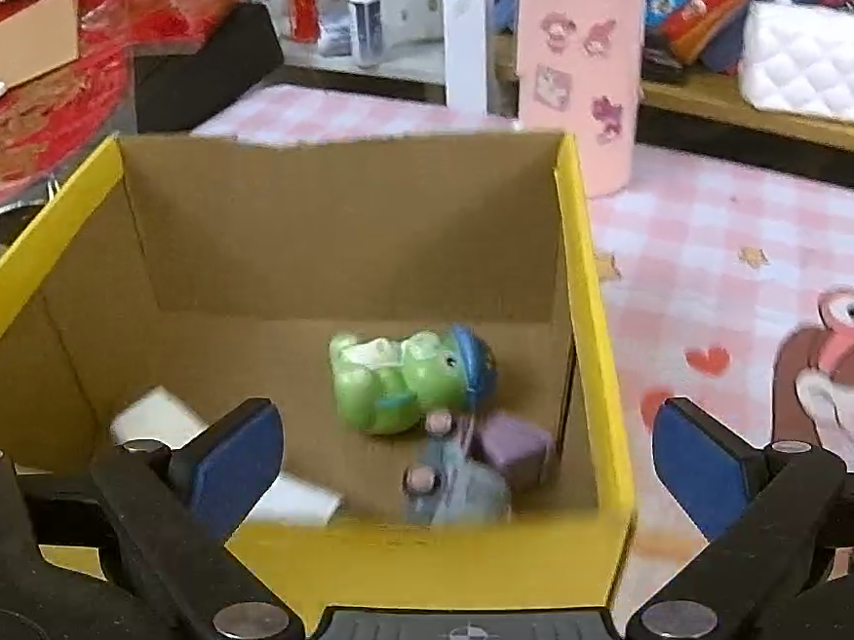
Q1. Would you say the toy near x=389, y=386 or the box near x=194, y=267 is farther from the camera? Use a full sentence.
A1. In terms of distance to the camera, between the toy near x=389, y=386 and the box near x=194, y=267 the larger belongs to the box.

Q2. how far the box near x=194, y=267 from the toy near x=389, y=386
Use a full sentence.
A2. The real-world distance between the box near x=194, y=267 and the toy near x=389, y=386 is approximately 148 mm.

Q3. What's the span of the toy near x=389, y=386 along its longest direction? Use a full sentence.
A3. At full length, the toy near x=389, y=386 measures close to 73 mm.

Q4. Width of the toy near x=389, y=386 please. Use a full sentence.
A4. The real width of the toy near x=389, y=386 is roughly 41 mm.

